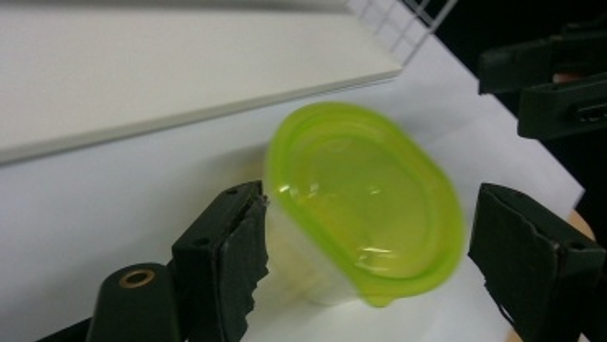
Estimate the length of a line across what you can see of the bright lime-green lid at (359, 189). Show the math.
Real span ≈ 10.1 cm
Edges: (289, 115), (445, 279)
Span in the image = √((445 - 289)² + (279 - 115)²) = 226 px
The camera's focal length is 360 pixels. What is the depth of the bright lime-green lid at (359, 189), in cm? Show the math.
Depth = focal length × real span / span in the image = 360 × 10.1 / 226 = 16.1 cm
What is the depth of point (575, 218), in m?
0.43
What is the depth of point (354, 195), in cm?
16.6
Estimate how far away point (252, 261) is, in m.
0.09
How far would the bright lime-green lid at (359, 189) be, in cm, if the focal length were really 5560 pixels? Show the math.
Depth = focal length × real span / span in the image = 5560 × 10.1 / 226 = 248.5 cm
